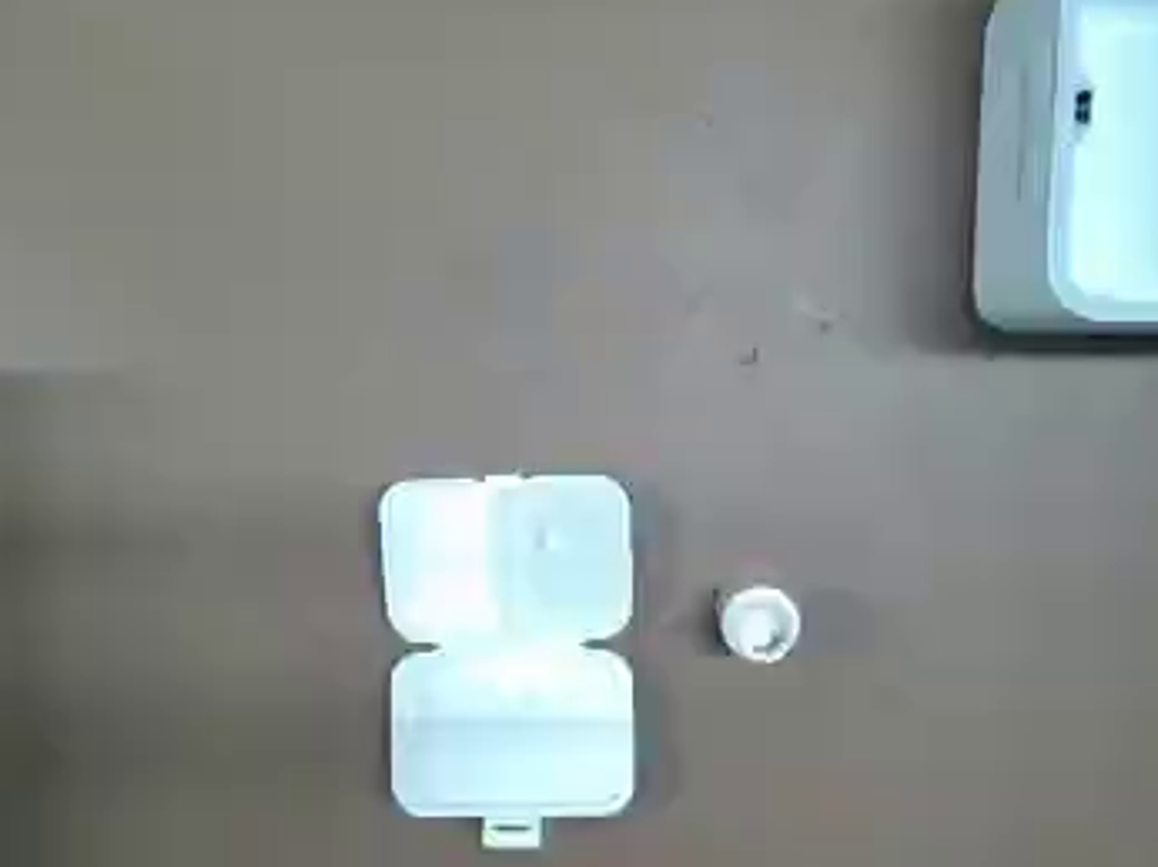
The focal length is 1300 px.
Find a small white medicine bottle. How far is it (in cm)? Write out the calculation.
Location: (758, 627)
Opposite edges: (714, 624), (801, 624)
Size in the image = 801 − 714 = 87 px
True size ≈ 3.7 cm
Distance from the camera = focal length × true size / size in the image = 1300 × 3.7 / 87 = 55.3 cm
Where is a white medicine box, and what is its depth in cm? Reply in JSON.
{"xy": [510, 647], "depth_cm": 58.9}
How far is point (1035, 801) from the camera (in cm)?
60.7
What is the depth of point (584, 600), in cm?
58.1
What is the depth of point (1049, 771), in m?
0.605
